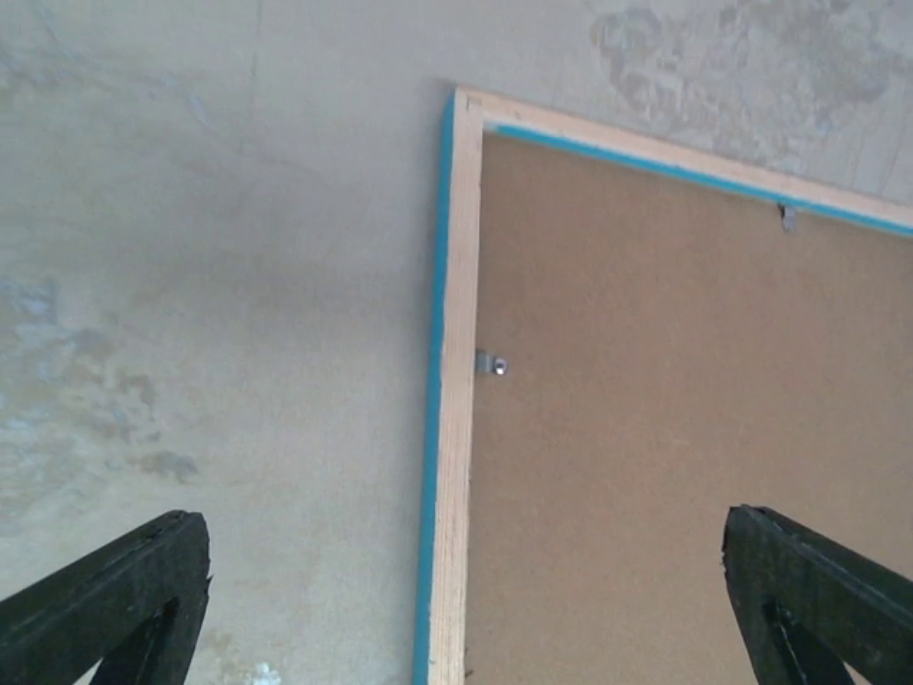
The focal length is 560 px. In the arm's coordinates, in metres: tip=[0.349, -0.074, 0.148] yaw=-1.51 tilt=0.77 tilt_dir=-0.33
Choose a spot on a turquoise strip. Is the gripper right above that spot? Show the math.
Turquoise strip: pixel (505, 129)
Spot straight below the gripper: (350, 512)
Error right in the image ≈ 0.063 m
Error up in the image ≈ 0.174 m
Image right, in the arm's axes = (cos(yaw), sin(yaw)) = (cos(-1.51), sin(-1.51)) = (0.061, -0.998)
Image up, in the arm's axes = (-sin(yaw), cos(yaw)) = (0.998, 0.061)
Move = error right · image right + error up · image up = 0.063 · (0.061, -0.998) + 0.174 · (0.998, 0.061) = (0.177, -0.052) m
Target = tip + move = (0.349, -0.074) + (0.177, -0.052) = (0.526, -0.126) m
Length of the move = √(0.177² + (-0.052)²) = 0.184 m
Lined up (within 0.02 m)? 0.184 ≥ 0.02, so no
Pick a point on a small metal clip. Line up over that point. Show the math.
Small metal clip: pixel (487, 363)
Spot straight below the gripper: (350, 512)
Error right in the image ≈ 0.054 m
Error up in the image ≈ 0.061 m
Image right, in the arm's axes = (cos(yaw), sin(yaw)) = (cos(-1.51), sin(-1.51)) = (0.061, -0.998)
Image up, in the arm's axes = (-sin(yaw), cos(yaw)) = (0.998, 0.061)
Move = error right · image right + error up · image up = 0.054 · (0.061, -0.998) + 0.061 · (0.998, 0.061) = (0.064, -0.050) m
Target = tip + move = (0.349, -0.074) + (0.064, -0.050) = (0.413, -0.124) m
Length of the move = √(0.064² + (-0.050)²) = 0.081 m
Lined up before moving (within 0.02 m)? 0.081 ≥ 0.02, so no
